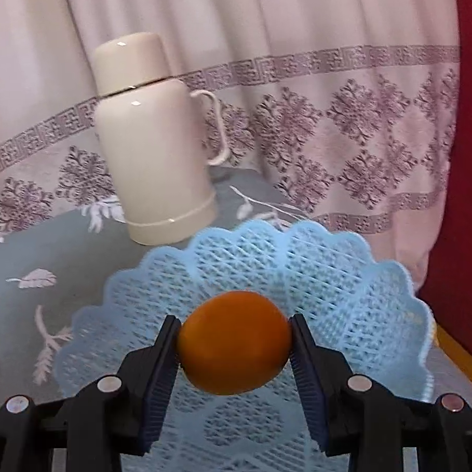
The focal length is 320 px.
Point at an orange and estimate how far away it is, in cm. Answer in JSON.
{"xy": [232, 345], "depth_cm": 10.1}
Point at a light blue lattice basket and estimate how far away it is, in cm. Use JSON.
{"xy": [236, 464], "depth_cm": 14.4}
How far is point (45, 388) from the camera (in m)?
0.21
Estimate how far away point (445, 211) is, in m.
0.88
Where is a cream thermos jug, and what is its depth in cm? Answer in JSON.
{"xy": [149, 122], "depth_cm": 31.6}
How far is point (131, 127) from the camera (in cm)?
31.5
